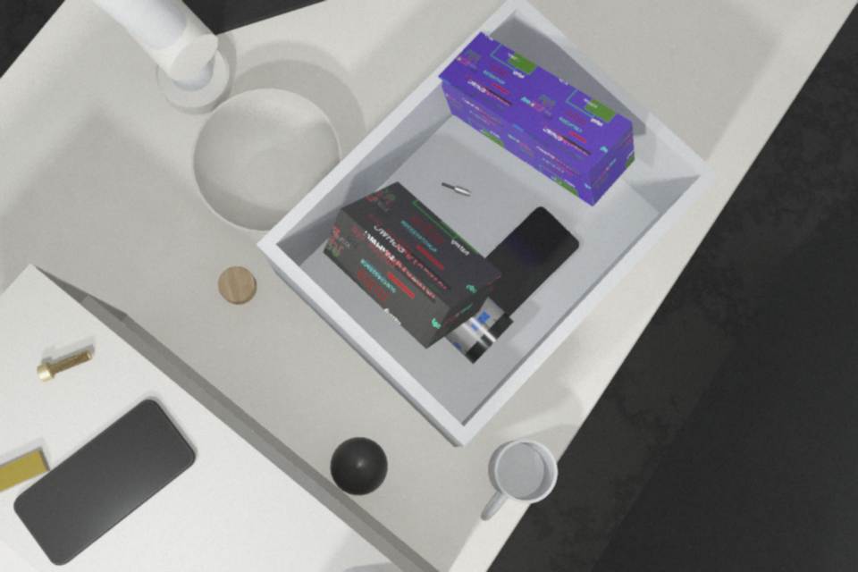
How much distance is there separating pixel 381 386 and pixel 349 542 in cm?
33.9

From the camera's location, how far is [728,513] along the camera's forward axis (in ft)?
4.912

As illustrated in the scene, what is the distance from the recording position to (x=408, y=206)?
1042 mm

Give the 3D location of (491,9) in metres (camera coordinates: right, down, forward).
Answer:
(0.080, -0.358, 1.233)

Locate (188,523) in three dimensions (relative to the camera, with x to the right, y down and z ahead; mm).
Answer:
(-207, 204, 819)

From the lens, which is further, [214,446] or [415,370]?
[415,370]

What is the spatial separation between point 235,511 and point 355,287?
1.306 ft

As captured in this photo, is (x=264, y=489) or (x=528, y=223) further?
(x=528, y=223)

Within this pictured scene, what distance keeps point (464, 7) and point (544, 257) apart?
0.345m

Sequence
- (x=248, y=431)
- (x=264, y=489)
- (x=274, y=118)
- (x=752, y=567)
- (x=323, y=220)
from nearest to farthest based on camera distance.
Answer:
1. (x=264, y=489)
2. (x=248, y=431)
3. (x=323, y=220)
4. (x=274, y=118)
5. (x=752, y=567)

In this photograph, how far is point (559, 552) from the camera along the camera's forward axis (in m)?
2.035

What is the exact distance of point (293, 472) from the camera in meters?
0.974

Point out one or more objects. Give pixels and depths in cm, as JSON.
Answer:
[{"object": "ball", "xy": [358, 466], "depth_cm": 106.2}, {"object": "bolt", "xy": [62, 365], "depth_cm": 82.6}]

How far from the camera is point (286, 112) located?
1164 millimetres

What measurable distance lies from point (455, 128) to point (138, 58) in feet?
1.346

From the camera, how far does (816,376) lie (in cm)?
152.2

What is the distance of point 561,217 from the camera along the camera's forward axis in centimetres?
118.6

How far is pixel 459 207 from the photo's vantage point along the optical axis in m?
1.183
